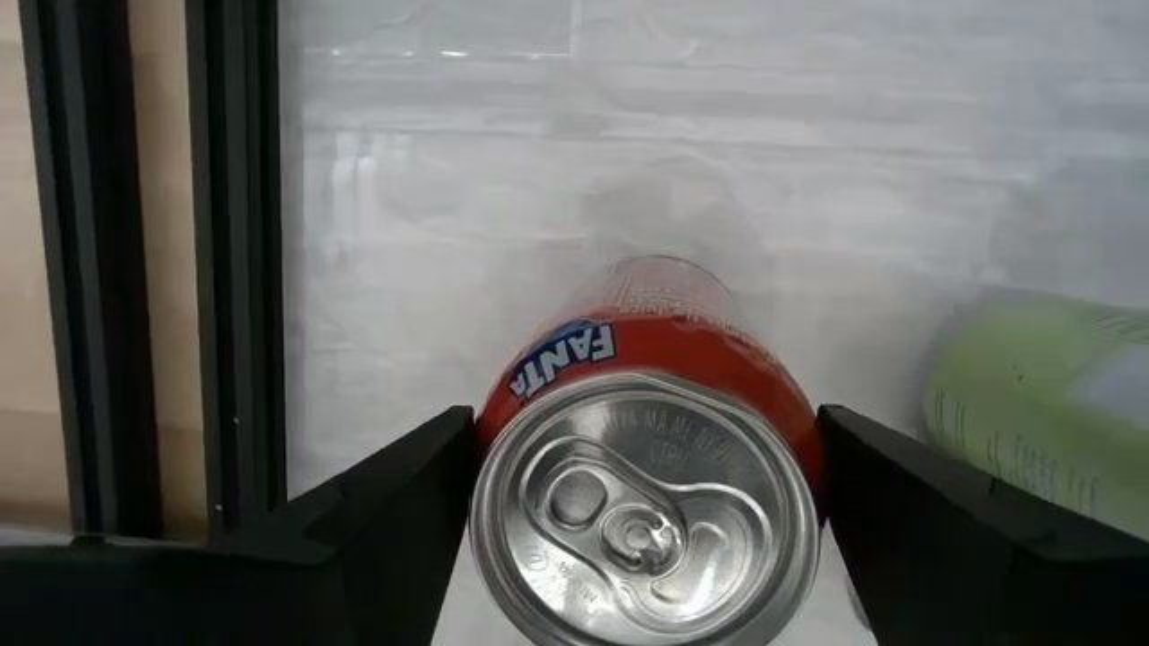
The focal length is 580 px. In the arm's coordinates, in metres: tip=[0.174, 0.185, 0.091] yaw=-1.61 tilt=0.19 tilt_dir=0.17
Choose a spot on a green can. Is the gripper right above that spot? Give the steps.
Green can: pixel (1052, 404)
Spot straight below the gripper: (633, 430)
Offset right in the image ≈ 0.103 m
Offset up in the image ≈ -0.005 m, ignoring height (the point only appears above the landing spot because of the viewpoint)
Image right, in the arm's axes = (cos(yaw), sin(yaw)) = (cos(-1.61), sin(-1.61)) = (-0.039, -0.999)
Image up, in the arm's axes = (-sin(yaw), cos(yaw)) = (0.999, -0.039)
Move = offset right · image right + offset up · image up = 0.103 · (-0.039, -0.999) + (-0.005) · (0.999, -0.039) = (-0.009, -0.103) m
Target = tip + move = (0.174, 0.185) + (-0.009, -0.103) = (0.165, 0.082) m
Distance to move = √((-0.009)² + (-0.103)²) = 0.103 m
Lined up (within 0.02 m)? 0.103 ≥ 0.02, so no
